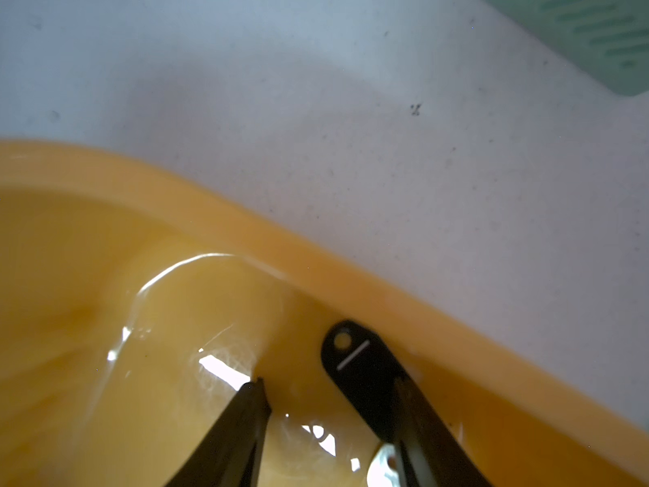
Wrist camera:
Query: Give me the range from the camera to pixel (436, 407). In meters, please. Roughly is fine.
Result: 0.10 meters or so.
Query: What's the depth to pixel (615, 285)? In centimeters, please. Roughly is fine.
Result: I'd say 10 centimeters.
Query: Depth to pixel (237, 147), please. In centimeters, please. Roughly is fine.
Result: Its depth is about 10 centimeters.
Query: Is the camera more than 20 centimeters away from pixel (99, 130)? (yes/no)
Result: No.
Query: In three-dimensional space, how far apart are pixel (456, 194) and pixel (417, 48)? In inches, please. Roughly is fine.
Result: Looks like 2 inches.
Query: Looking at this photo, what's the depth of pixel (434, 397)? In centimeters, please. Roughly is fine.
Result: The depth is 10 centimeters.
